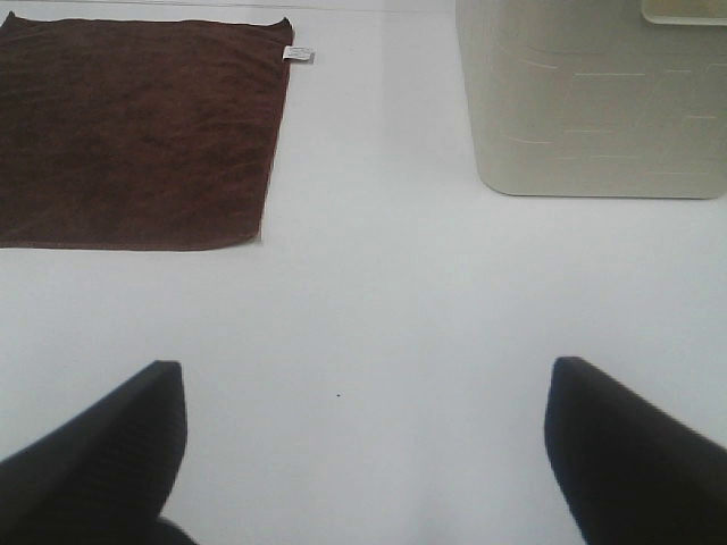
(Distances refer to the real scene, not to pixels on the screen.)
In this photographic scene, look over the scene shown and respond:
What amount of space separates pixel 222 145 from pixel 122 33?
22.5 centimetres

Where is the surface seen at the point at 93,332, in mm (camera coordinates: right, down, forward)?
(-192, 56, 407)

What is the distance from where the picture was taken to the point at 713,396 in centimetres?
37.9

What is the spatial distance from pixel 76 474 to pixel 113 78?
586 millimetres

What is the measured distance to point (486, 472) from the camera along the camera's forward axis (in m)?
0.349

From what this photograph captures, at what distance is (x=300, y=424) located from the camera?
1.203ft

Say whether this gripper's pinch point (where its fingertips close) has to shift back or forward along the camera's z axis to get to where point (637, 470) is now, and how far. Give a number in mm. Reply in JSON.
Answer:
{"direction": "back", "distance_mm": 34}

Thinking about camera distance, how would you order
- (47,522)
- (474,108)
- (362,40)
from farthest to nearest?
(362,40) > (474,108) > (47,522)

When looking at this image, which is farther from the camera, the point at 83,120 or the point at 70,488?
the point at 83,120

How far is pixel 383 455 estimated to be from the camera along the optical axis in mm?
355

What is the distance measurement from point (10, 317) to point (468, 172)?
381 mm

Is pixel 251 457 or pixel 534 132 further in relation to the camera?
pixel 534 132

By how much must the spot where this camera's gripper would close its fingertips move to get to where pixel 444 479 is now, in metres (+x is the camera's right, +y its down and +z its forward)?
(0.049, 0.106, 0.226)

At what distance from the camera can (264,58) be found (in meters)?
0.609

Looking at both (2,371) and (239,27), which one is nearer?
(2,371)

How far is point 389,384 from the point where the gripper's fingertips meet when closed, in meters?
0.270

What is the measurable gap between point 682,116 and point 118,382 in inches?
17.18

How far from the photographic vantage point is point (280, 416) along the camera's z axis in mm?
370

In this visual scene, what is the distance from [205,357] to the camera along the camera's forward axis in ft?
1.298

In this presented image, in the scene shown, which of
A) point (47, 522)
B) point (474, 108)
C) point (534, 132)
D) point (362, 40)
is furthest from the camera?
point (362, 40)

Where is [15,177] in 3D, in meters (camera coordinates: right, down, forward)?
(-0.299, -0.065, 0.493)

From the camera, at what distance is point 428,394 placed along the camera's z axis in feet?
1.244

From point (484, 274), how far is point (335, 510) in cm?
20.3

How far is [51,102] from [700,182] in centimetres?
59.0

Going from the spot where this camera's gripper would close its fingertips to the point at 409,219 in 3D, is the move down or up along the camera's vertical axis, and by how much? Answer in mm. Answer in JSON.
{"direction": "up", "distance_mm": 59}

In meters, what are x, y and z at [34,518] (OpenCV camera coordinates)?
(-0.039, 0.031, 0.067)

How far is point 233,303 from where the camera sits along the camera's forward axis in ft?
1.387
